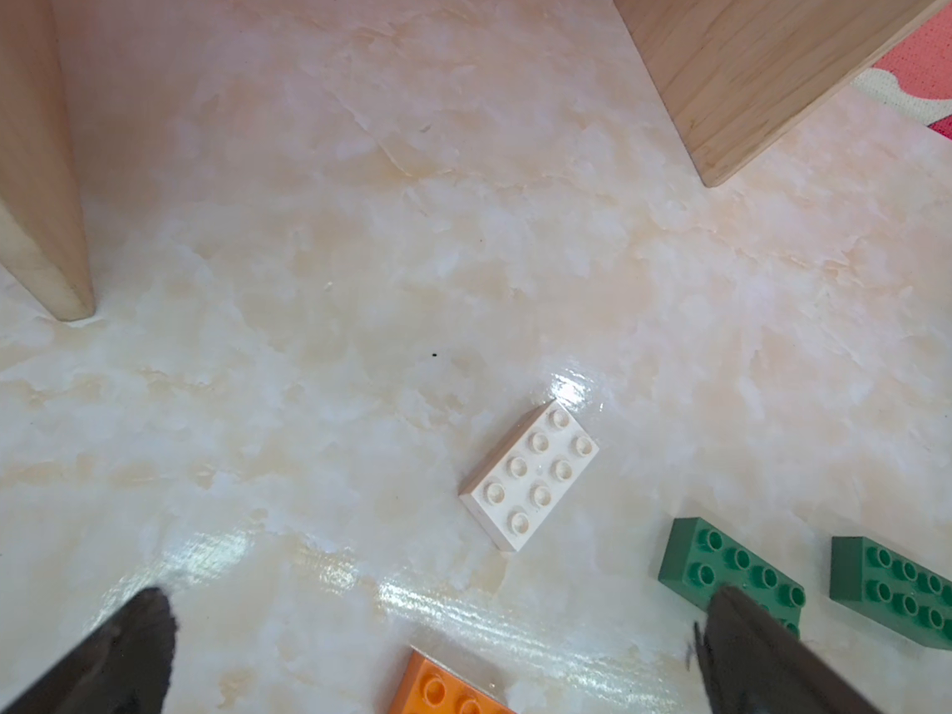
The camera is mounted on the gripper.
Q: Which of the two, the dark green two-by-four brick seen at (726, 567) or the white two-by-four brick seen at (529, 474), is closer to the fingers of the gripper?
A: Between the dark green two-by-four brick seen at (726, 567) and the white two-by-four brick seen at (529, 474), my fingertips are closest to the white two-by-four brick.
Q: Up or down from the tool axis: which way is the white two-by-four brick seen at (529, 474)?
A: In the gripper's own frame, the vertical direction toward the white two-by-four brick seen at (529, 474) is down.
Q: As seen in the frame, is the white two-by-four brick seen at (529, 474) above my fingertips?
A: Yes.
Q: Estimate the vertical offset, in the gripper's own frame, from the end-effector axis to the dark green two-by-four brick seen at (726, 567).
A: In the end effector's frame, the vertical correction needed to align with the dark green two-by-four brick seen at (726, 567) is 14.4 cm down.
